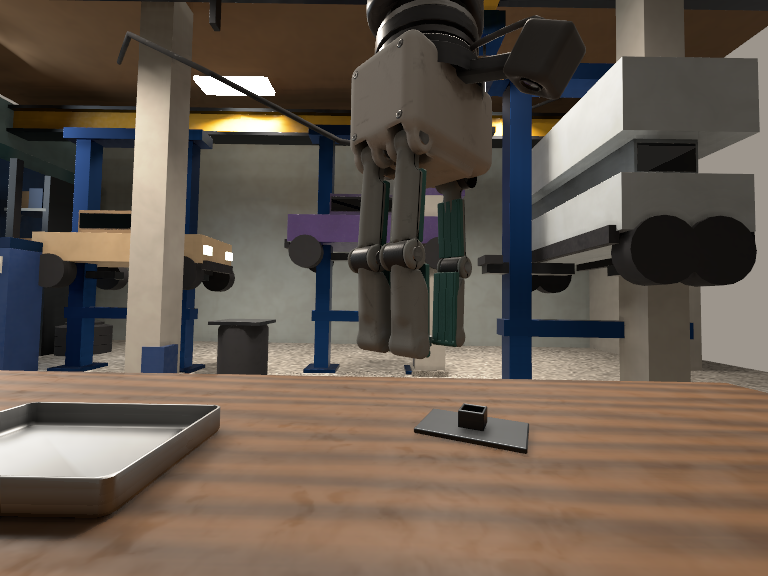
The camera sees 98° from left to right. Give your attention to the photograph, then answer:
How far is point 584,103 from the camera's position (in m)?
2.633

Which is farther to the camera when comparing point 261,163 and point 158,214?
point 261,163

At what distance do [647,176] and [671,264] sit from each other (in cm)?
57.9

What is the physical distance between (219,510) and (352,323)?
7501 mm

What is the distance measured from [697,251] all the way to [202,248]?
4874mm

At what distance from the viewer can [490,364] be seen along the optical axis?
539.7 centimetres

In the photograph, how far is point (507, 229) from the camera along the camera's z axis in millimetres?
3087

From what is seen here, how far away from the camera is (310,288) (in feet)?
25.314

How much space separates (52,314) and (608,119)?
8090 mm

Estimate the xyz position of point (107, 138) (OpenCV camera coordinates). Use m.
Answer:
(-3.773, -2.040, 4.555)

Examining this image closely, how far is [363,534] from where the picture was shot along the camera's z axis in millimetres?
215

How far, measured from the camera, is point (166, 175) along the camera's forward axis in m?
3.773

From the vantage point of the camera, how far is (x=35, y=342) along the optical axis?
424.0 centimetres

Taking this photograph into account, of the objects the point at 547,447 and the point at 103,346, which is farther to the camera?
the point at 103,346

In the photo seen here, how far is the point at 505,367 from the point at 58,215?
7.486 metres

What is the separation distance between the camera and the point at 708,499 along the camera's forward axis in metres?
0.260

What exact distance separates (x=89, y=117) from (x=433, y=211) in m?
6.413

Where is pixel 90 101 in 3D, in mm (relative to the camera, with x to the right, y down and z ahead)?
(-5512, -3503, 6270)

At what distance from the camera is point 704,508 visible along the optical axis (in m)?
0.248

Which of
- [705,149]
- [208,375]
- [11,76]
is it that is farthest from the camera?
[11,76]

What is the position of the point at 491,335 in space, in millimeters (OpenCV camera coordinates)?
(2470, 1091, 7669)

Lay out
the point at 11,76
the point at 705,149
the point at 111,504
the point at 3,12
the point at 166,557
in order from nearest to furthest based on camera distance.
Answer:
the point at 166,557, the point at 111,504, the point at 705,149, the point at 3,12, the point at 11,76

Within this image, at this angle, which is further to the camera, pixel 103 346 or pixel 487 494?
pixel 103 346
